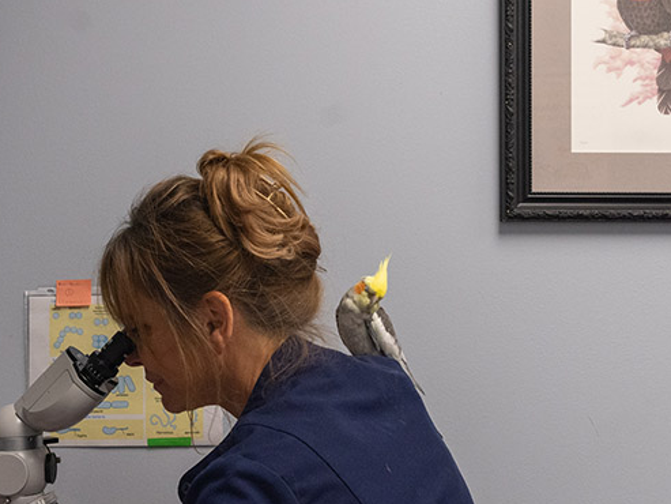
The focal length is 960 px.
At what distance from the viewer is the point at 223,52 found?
1.73m

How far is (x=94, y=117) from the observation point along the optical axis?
5.59ft

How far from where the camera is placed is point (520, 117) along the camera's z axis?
1753 mm

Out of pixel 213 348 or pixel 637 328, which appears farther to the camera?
pixel 637 328

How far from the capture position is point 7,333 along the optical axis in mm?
1670

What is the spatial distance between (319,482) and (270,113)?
0.90 metres

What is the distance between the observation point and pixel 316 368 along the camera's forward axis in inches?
43.8

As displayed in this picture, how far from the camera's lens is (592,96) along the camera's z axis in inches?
69.6

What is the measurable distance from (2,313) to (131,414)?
296 mm

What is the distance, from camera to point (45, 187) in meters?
1.69

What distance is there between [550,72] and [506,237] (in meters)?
0.30

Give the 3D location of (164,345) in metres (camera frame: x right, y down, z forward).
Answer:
(-0.21, 0.12, 1.18)

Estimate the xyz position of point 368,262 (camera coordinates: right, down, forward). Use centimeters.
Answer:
(5, 2, 173)

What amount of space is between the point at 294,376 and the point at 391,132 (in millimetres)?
743

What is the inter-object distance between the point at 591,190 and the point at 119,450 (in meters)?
0.95

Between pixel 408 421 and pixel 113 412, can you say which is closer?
pixel 408 421

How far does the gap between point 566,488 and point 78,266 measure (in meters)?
0.95

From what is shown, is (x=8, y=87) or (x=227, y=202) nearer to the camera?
(x=227, y=202)

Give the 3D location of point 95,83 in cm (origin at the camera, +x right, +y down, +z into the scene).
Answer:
(-43, -30, 171)

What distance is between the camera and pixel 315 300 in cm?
123

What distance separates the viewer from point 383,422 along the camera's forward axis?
109cm
